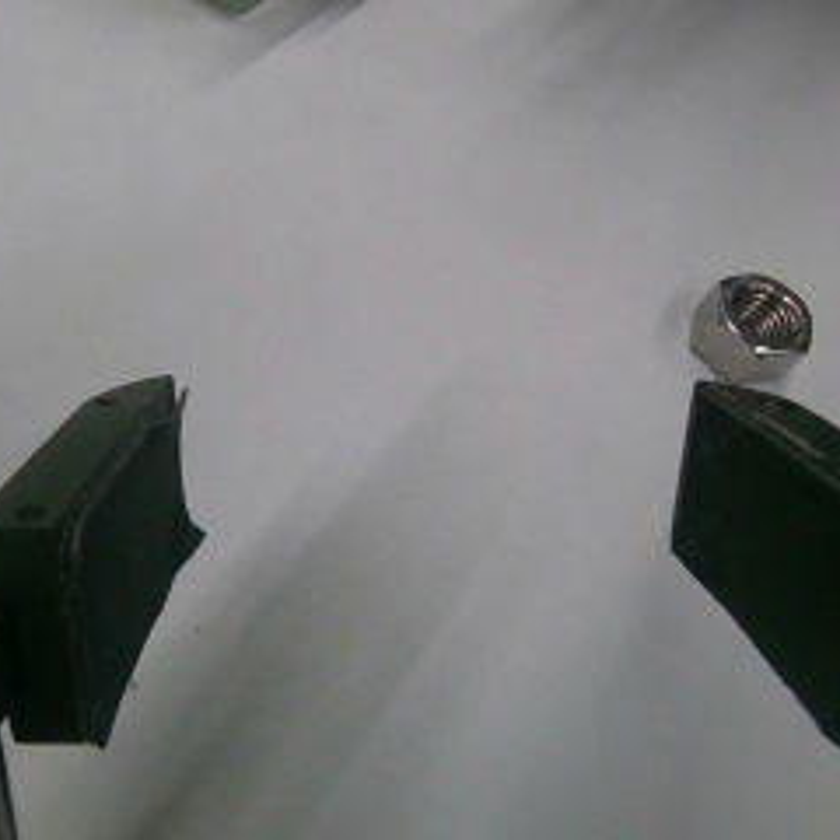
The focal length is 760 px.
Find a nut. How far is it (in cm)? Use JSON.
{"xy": [754, 320], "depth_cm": 16.0}
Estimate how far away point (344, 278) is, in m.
0.168
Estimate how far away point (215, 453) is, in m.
0.144
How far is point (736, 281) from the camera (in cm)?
16.4
